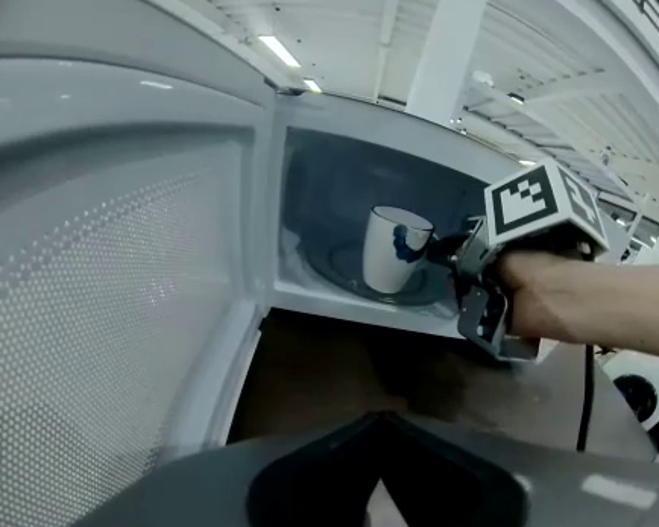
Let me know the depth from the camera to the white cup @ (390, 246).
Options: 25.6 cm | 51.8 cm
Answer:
25.6 cm
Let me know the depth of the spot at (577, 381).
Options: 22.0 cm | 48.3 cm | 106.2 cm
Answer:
22.0 cm
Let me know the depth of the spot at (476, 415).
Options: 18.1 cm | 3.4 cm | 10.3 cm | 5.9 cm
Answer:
18.1 cm
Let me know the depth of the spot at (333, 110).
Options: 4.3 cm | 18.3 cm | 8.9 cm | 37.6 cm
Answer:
18.3 cm
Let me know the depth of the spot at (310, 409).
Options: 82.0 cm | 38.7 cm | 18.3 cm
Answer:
18.3 cm
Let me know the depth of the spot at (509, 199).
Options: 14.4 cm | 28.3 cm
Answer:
14.4 cm
